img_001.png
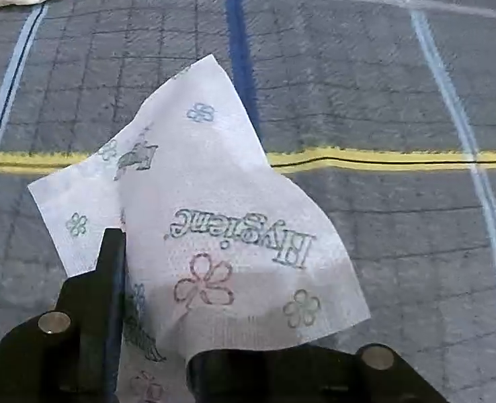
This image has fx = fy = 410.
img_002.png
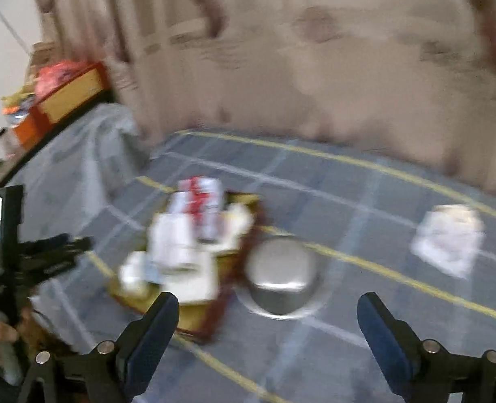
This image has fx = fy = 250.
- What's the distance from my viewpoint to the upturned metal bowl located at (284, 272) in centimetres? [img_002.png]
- The depth is 29.5 centimeters.
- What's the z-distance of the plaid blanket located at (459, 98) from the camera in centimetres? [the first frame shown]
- The camera is 17.9 centimeters from the plaid blanket located at (459, 98).
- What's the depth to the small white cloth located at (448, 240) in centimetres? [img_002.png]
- 29.0 centimeters from the camera.
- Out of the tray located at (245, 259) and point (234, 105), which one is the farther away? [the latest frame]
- It's point (234, 105).
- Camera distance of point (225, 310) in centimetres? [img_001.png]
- Close to 8.3 centimeters.
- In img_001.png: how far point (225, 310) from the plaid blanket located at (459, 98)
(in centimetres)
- 16.0 centimeters
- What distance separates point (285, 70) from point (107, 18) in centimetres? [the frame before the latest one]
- My estimate is 9.0 centimeters.
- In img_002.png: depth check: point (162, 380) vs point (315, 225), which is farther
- Point (315, 225) is the farther one.
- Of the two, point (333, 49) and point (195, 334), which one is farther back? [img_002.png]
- The more distant is point (333, 49).
